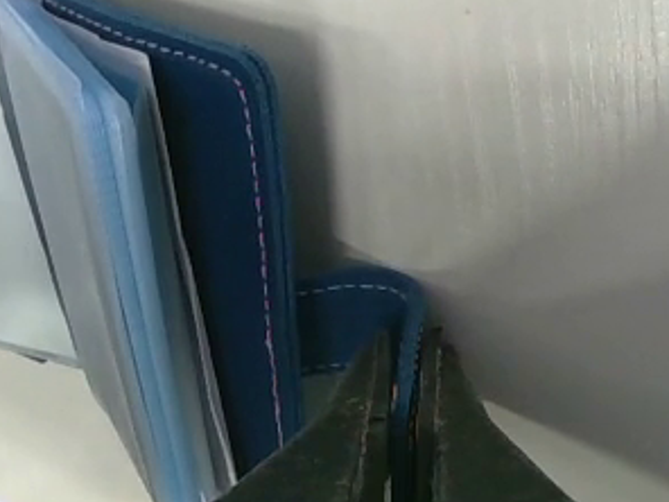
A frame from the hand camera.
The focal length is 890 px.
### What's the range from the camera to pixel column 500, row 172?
About 4.9 inches.

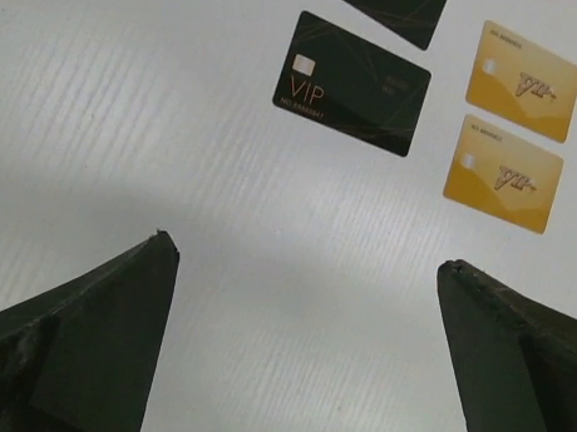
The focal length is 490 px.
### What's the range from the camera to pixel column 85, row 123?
About 9.1 inches.

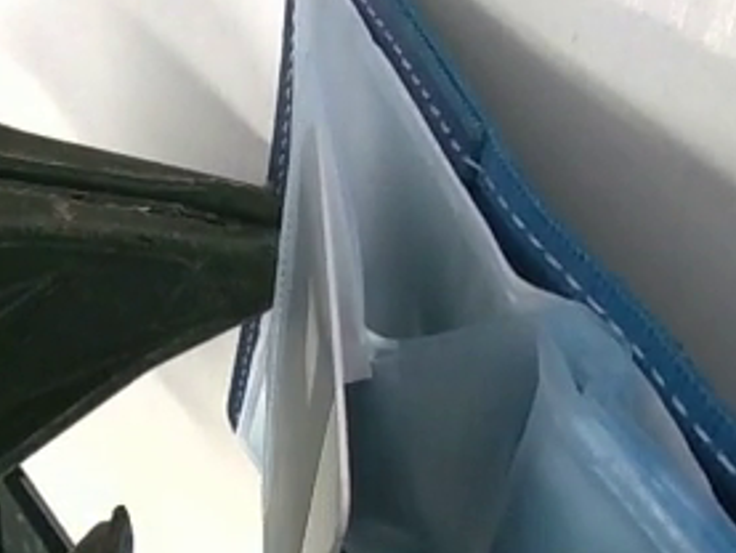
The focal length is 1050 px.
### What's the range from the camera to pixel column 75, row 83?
About 9.0 inches.

